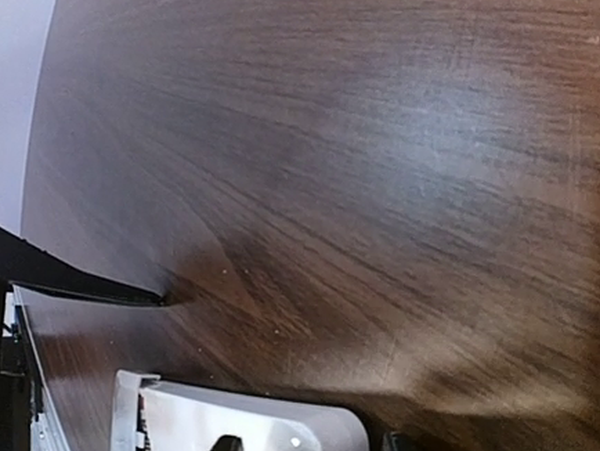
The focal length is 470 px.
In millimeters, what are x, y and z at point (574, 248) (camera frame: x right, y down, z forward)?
(46, 4, 70)

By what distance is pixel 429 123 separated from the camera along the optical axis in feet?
0.307

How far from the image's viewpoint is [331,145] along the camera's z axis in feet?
0.381

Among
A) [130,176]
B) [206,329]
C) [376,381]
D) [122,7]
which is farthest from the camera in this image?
[122,7]

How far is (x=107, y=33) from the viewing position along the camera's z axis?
0.293 m

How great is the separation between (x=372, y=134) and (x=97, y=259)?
0.722ft

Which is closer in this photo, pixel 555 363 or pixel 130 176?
pixel 555 363

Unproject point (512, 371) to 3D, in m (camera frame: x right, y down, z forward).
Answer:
(0.039, 0.027, 0.078)

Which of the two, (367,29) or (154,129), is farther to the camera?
(154,129)

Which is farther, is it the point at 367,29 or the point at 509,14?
the point at 367,29

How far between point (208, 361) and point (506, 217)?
0.118m

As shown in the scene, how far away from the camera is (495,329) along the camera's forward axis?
0.081m

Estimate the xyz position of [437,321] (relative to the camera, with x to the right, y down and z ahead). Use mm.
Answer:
(28, 20, 91)

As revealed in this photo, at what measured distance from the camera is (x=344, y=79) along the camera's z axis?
0.113 meters

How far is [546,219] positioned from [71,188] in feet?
1.144

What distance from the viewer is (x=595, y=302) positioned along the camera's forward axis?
6.6 cm

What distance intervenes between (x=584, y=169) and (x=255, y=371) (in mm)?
107

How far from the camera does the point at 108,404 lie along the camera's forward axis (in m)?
0.258

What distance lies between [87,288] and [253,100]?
0.320 ft

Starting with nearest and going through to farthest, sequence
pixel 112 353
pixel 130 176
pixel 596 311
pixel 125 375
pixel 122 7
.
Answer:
pixel 596 311, pixel 125 375, pixel 130 176, pixel 112 353, pixel 122 7

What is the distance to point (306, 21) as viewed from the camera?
0.125m

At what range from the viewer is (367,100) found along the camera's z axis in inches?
4.22

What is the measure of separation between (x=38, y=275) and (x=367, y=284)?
0.424 feet
